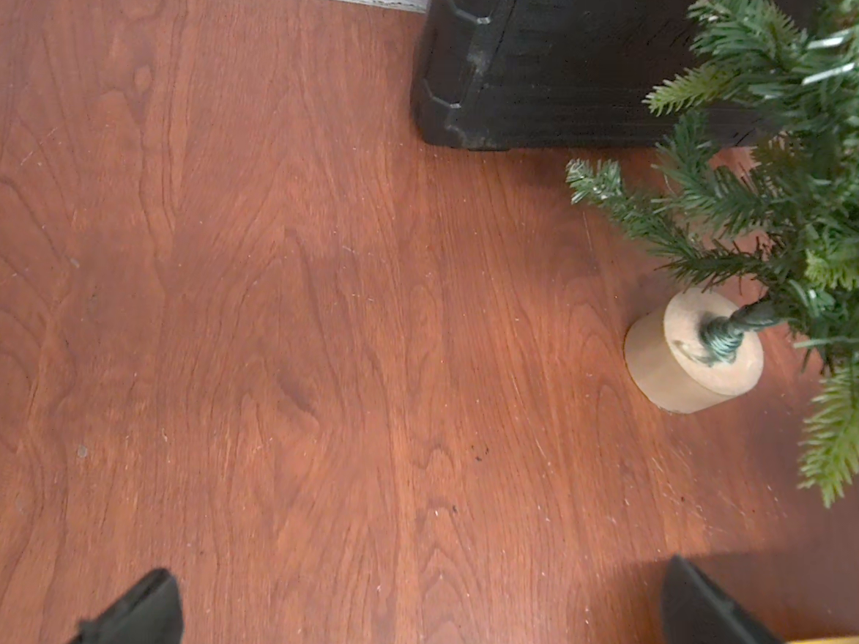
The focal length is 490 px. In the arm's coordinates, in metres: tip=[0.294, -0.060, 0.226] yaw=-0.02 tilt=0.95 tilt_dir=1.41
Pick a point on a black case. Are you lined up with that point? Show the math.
Black case: at (559, 28)
Where the gripper would land if lowered straight down: (349, 572)
Gap right in the image ≈ 0.104 m
Gap up in the image ≈ 0.288 m
Image right, in the arm's axes = (cos(yaw), sin(yaw)) = (cos(-0.02), sin(-0.02)) = (1.000, -0.020)
Image up, in the arm's axes = (-sin(yaw), cos(yaw)) = (0.020, 1.000)
Move = gap right × image right + gap up × image up = 0.104 × (1.000, -0.020) + 0.288 × (0.020, 1.000) = (0.110, 0.286) m
New position = tip + move = (0.294, -0.060) + (0.110, 0.286) = (0.404, 0.226) m
Length of the move = √(0.110² + 0.286²) = 0.306 m
Lined up (within 0.02 m)? 0.306 ≥ 0.02, so no
